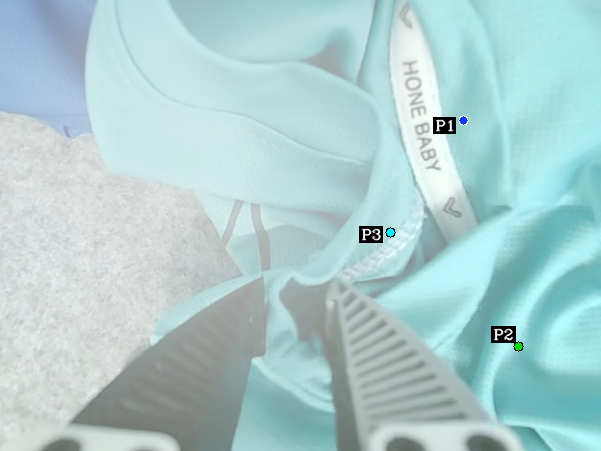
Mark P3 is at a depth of 4.9 inches.
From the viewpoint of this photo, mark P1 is 4.9 inches away.
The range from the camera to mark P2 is 5.4 inches.
